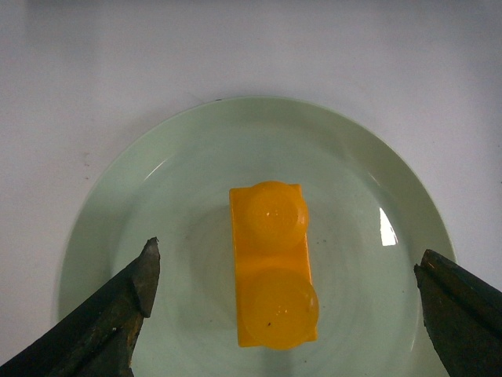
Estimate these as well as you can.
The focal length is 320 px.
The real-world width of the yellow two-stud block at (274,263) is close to 2.6 centimetres.
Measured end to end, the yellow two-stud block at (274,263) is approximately 5.5 centimetres.
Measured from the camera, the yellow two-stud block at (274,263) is 10.4 centimetres away.
